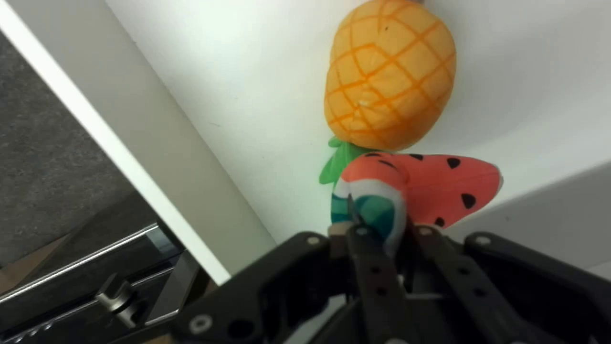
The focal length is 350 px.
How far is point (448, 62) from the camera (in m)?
0.212
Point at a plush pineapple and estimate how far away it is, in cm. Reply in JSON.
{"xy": [391, 77], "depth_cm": 20.7}
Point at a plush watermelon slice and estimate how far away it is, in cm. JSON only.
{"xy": [453, 187], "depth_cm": 16.8}
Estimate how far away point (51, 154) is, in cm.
113.9
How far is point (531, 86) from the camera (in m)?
0.271
